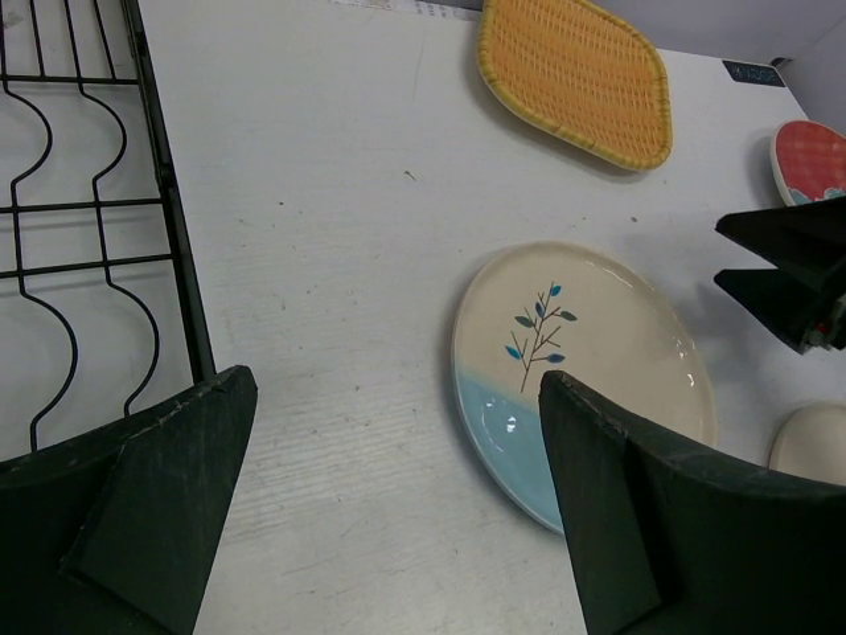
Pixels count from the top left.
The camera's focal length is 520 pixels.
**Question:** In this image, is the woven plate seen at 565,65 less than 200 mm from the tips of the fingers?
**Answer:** no

